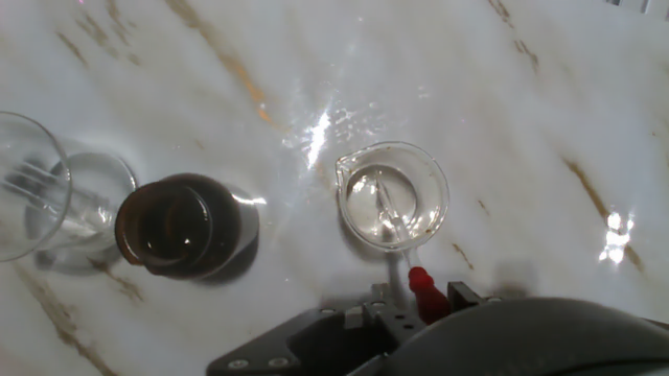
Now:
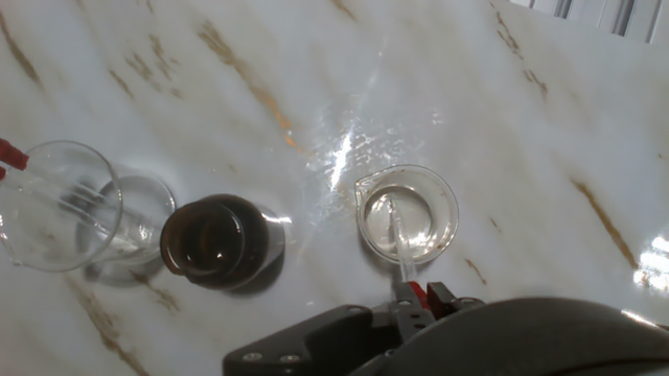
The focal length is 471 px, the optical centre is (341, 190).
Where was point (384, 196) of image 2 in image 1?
[365, 176]
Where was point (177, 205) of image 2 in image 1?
[137, 185]
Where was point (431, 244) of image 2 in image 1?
[416, 227]
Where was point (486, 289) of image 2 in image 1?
[473, 275]
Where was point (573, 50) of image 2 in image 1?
[566, 20]
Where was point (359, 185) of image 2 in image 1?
[340, 164]
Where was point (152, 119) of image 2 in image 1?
[108, 89]
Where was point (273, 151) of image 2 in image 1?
[245, 127]
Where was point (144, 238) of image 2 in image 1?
[105, 221]
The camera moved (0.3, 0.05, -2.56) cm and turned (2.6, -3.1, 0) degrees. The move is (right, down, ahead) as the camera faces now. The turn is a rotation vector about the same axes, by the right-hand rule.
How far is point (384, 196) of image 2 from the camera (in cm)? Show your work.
Match in image 1: (365, 176)
Lens distortion: small
Corrected for the turn = (365, 176) rotated by (-2.6, 3.1, 0) degrees = (391, 197)
Shift in x = 391 - 384 = 7 px, too small to triangulate
Depth: about 34.3 cm
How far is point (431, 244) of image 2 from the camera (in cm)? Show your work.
Match in image 1: (416, 227)
Lens distortion: small
Corrected for the turn = (416, 227) rotated by (-2.6, 3.1, 0) degrees = (443, 249)
Shift in x = 443 - 431 = 12 px
Pixels from centre = 443 - 341 = 102 px
Depth = (focal length * move right - pixels from centre * move ahead) / shift = (471 * 0.3 - 102 * (-2.56)) / 12 = (141.3 - (-261.12)) / 12 = 402.42 / 12 = 33.5 cm
